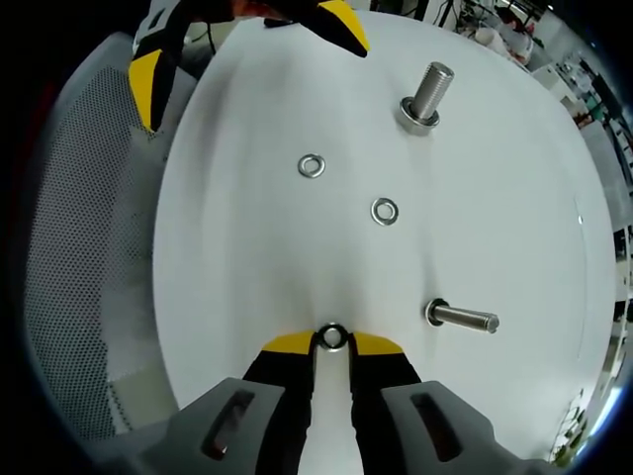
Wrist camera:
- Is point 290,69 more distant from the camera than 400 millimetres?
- no
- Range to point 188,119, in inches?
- The camera is 6.3 inches from point 188,119.
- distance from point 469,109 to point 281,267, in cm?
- They're about 26.1 centimetres apart.
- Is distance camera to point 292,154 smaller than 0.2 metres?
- yes
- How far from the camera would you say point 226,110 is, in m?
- 0.159 metres.
